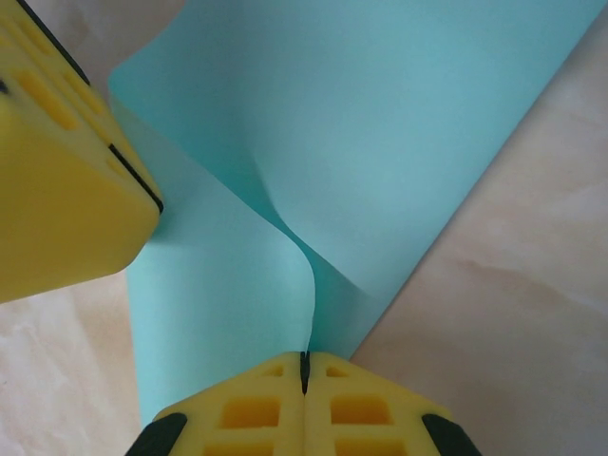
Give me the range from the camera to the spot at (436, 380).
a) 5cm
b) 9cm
b
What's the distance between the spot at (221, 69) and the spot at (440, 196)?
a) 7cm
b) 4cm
a
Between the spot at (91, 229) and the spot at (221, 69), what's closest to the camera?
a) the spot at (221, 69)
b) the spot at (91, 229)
b
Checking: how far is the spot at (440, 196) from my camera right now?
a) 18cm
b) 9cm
b
